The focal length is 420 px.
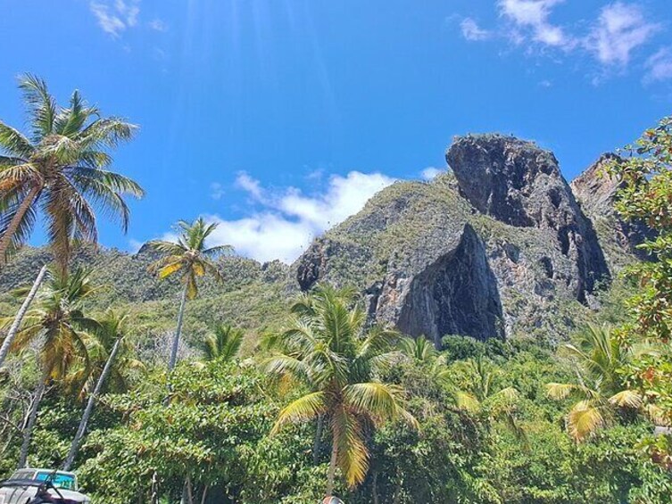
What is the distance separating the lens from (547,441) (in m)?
19.5

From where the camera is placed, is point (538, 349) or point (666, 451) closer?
point (666, 451)

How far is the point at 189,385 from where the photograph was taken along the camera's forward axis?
12.0 metres

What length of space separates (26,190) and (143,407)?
23.2 feet

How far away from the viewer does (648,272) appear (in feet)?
21.9

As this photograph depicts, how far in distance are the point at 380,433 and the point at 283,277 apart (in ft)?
198

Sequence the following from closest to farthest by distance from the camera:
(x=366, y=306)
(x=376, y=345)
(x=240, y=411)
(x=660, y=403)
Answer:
(x=660, y=403), (x=240, y=411), (x=376, y=345), (x=366, y=306)

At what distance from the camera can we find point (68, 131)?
1258 centimetres

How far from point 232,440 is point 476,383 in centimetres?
1547

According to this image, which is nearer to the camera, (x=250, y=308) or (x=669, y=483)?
(x=669, y=483)

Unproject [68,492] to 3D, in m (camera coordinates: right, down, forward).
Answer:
(-4.07, 3.67, 6.45)

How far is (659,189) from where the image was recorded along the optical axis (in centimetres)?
656

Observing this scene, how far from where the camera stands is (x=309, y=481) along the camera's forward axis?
12.8 meters

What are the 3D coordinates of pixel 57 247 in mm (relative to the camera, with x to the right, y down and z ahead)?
(-7688, -120, 11704)

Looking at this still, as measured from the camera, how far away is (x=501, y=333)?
5905 cm

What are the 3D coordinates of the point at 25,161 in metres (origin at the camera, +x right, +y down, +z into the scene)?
(-8.43, -2.47, 11.51)

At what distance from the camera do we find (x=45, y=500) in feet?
14.4

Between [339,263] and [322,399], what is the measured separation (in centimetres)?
4147

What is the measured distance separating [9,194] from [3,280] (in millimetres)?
66337

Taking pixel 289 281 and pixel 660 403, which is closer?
pixel 660 403

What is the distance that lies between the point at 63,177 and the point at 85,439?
9.86 m

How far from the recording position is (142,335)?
28.6m

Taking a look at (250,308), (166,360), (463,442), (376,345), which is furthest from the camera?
(250,308)
